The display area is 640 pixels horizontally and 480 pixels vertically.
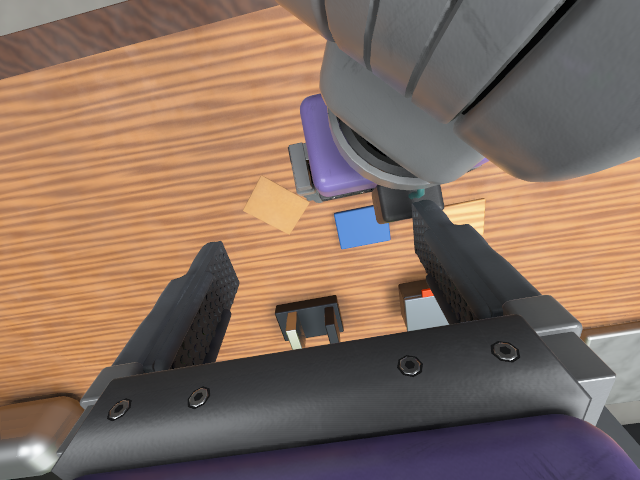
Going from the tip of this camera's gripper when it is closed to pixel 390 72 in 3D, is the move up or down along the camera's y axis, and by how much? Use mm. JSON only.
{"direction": "up", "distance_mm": 31}

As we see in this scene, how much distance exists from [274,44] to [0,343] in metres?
0.931

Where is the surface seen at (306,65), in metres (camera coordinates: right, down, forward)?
(-0.020, -0.262, 0.447)

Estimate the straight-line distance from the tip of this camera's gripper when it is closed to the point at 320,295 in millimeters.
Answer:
523

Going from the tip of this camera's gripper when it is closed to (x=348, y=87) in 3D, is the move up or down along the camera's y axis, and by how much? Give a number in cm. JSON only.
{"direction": "up", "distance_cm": 5.2}

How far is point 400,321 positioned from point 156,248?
1.828 ft

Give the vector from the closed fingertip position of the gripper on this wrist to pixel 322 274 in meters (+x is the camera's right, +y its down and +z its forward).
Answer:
(0.006, 0.071, 0.481)

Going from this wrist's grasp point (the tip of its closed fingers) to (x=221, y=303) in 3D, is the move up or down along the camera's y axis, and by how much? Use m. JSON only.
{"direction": "down", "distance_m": 0.026}

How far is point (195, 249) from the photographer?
600 millimetres

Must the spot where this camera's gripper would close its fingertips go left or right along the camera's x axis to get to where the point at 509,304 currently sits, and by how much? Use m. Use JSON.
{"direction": "right", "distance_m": 0.048}

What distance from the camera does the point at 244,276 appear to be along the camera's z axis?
63.4 cm

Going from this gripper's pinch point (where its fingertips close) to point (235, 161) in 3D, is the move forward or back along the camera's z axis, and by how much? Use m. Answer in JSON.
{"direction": "forward", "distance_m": 0.362}

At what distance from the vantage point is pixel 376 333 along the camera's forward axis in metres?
0.722

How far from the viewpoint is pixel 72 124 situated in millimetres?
482

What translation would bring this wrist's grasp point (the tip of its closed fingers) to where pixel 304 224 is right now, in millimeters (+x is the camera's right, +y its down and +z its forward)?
(-30, -33, 423)

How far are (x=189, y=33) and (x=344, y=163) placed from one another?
429mm

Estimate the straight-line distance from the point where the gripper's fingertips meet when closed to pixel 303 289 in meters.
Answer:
0.512

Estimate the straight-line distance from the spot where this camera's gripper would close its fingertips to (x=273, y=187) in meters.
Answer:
0.403

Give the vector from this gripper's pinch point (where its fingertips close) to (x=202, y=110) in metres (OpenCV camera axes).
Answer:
(-0.187, -0.209, 0.322)

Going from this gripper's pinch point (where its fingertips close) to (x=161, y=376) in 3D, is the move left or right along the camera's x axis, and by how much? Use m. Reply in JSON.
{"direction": "left", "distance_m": 0.036}
